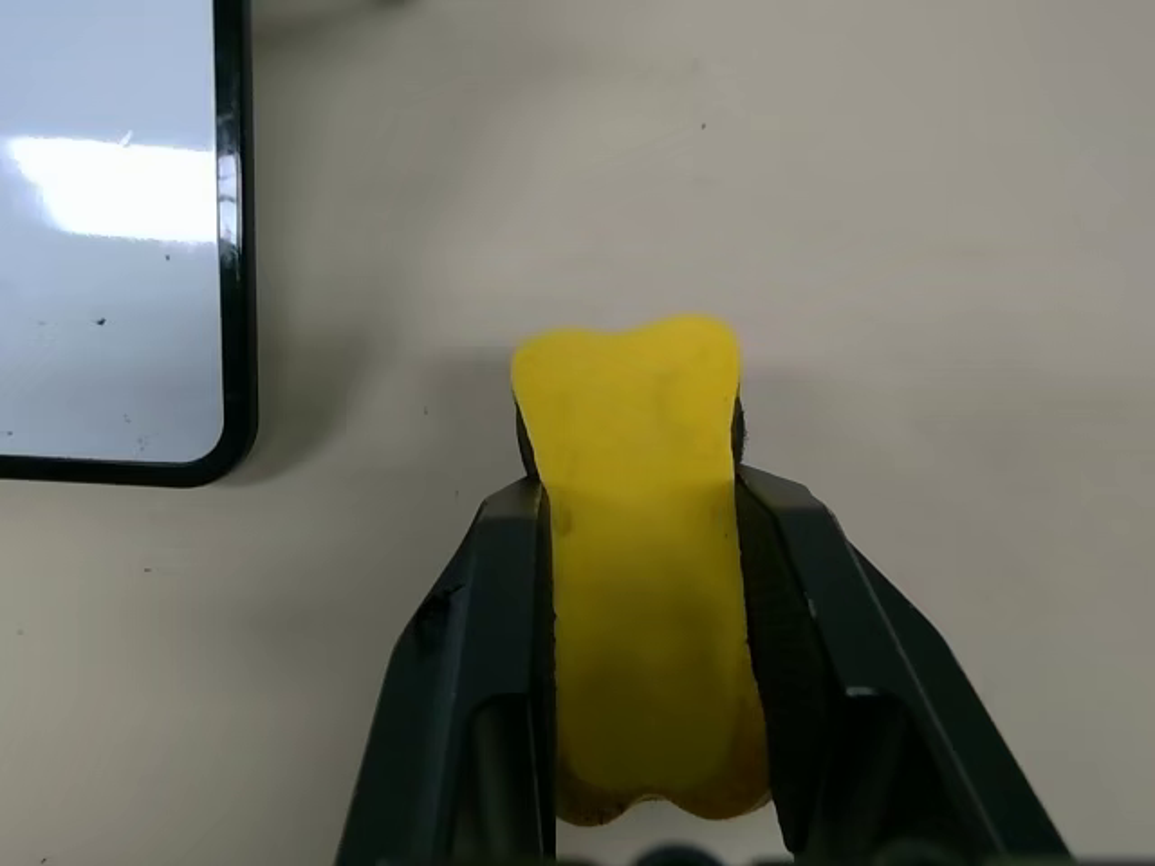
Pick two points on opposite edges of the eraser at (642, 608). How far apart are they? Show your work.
Actual size ≈ 6.2 cm
Endpoints: (622, 331), (656, 797)
Size in pixels = sqrt((656 - 622)^2 + (797 - 331)^2) = 467 px
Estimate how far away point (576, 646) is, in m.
0.086
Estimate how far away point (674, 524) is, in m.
0.090
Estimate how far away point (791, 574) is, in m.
0.073
